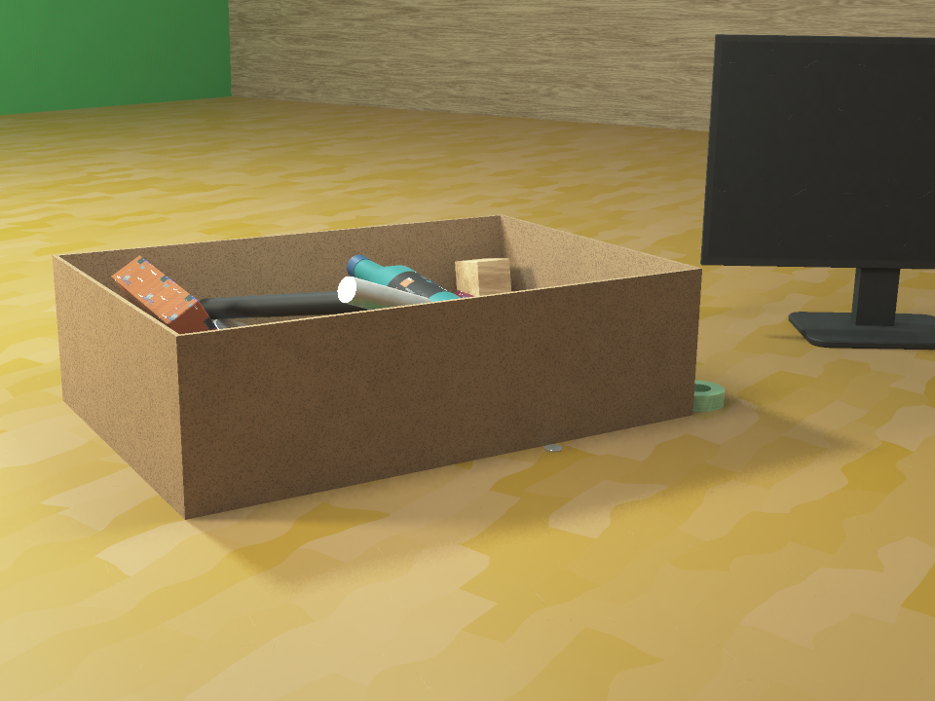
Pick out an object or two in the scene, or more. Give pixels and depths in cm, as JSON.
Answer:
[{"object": "hammer", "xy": [312, 302], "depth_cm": 135.4}]

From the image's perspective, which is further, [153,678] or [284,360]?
[284,360]

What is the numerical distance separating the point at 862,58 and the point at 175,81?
4208 millimetres

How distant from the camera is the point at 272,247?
155.8 centimetres

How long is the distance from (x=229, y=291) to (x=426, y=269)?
0.275 metres

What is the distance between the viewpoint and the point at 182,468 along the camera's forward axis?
3.706 ft

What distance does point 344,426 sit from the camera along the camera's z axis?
3.965 feet

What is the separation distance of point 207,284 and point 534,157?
2335 millimetres

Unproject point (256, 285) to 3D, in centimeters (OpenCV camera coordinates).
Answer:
(-25.7, -7.9, 155.9)

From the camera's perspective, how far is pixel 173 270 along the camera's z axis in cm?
149.8

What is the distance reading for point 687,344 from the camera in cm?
142.1

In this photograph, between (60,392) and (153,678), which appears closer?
(153,678)

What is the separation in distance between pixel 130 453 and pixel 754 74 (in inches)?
38.45

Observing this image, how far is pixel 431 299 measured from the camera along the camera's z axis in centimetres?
137.7

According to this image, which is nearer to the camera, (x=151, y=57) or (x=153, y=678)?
(x=153, y=678)

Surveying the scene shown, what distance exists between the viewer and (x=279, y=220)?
2.647 m

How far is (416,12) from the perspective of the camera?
5116mm

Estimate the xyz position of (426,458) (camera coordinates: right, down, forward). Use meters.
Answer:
(-0.041, 0.107, 1.268)
